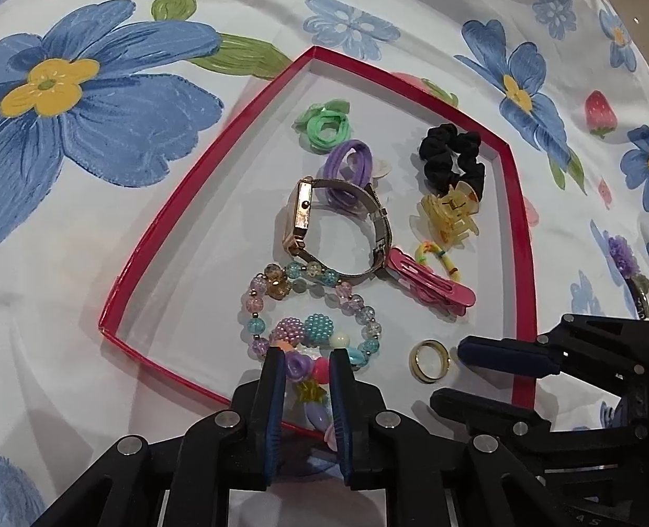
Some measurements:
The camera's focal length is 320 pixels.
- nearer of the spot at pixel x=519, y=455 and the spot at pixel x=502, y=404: spot at pixel x=519, y=455
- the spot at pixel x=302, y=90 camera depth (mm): 238
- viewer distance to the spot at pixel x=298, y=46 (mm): 270
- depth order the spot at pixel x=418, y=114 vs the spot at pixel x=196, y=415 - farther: spot at pixel x=418, y=114
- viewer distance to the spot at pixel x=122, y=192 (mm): 140
